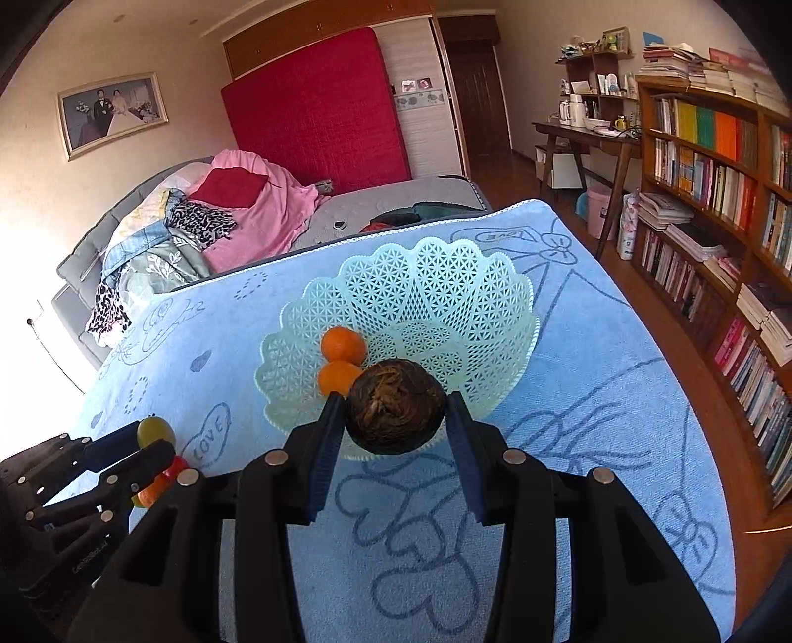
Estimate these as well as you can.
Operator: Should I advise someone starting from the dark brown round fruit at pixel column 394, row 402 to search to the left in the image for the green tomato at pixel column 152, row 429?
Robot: yes
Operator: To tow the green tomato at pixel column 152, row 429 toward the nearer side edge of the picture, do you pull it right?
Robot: no
